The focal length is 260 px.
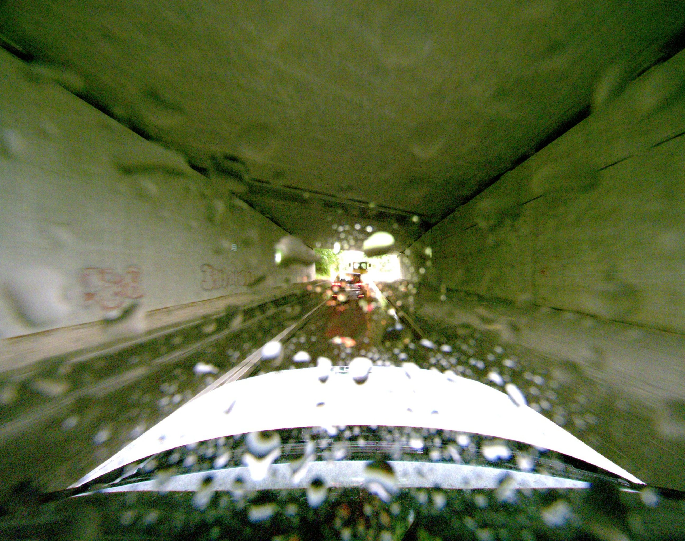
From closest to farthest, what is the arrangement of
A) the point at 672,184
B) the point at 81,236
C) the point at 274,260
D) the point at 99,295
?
1. the point at 672,184
2. the point at 81,236
3. the point at 99,295
4. the point at 274,260

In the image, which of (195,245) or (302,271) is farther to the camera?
(302,271)

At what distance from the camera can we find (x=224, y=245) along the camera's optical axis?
14.4 m

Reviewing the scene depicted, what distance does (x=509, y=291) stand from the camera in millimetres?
11024

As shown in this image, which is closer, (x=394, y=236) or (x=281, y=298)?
(x=281, y=298)

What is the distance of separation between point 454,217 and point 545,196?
8.81 metres

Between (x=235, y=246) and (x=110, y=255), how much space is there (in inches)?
302

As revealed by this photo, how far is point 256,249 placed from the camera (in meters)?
18.6

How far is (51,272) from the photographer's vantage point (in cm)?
641

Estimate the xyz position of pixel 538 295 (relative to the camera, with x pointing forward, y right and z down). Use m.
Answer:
(9.20, 6.86, 0.94)

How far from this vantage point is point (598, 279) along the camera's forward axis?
685 centimetres

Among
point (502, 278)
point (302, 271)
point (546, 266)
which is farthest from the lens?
point (302, 271)

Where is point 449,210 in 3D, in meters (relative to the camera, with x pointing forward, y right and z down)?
(19.15, 7.68, -4.28)

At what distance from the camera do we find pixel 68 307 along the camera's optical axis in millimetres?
6723

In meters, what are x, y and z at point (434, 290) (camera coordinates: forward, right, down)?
(17.44, 5.92, 1.43)

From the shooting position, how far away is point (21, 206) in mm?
5862

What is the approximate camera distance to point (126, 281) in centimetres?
842

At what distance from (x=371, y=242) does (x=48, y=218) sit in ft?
97.5

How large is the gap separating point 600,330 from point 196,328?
9636 millimetres

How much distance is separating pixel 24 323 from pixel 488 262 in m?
16.1

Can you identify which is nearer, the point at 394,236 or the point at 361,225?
the point at 361,225

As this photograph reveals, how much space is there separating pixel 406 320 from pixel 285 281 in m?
19.3

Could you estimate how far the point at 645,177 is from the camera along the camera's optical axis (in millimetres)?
5630
